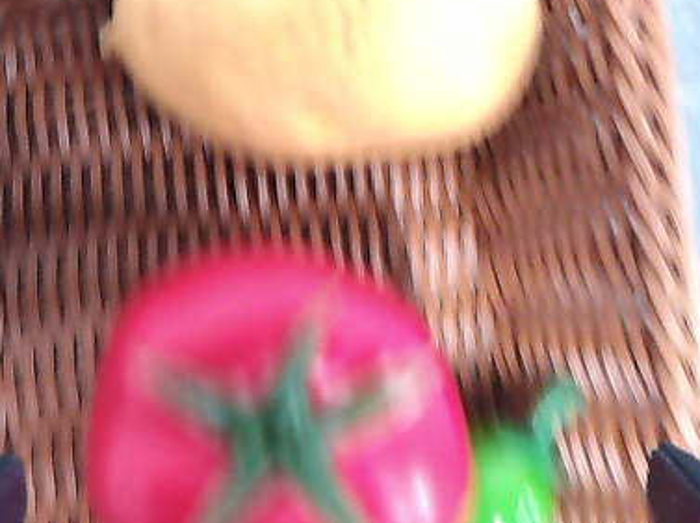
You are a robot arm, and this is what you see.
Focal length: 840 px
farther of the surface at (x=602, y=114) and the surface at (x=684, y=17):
surface at (x=684, y=17)
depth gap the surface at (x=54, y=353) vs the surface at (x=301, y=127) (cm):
4.0
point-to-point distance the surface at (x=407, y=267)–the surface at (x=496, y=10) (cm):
7.7
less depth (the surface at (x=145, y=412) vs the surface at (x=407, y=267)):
surface at (x=145, y=412)
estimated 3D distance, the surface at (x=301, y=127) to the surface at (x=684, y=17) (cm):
14.0
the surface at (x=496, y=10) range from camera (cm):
18.1
